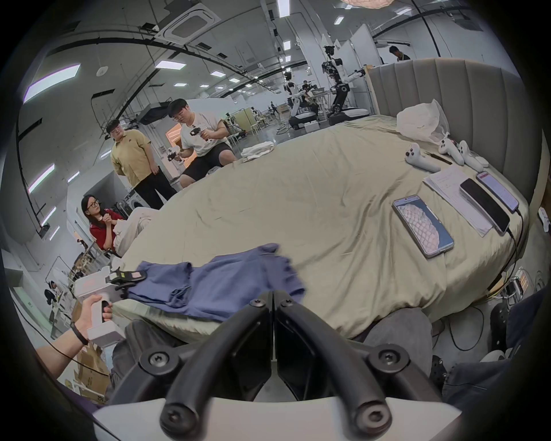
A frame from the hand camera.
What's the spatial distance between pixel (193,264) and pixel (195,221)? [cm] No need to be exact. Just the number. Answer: 27
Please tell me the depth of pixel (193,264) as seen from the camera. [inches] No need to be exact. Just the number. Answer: 16
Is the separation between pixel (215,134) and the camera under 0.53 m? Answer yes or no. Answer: No.
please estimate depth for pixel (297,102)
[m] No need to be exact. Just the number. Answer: 3.35
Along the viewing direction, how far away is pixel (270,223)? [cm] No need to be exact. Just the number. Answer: 41
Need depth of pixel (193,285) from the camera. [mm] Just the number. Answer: 303
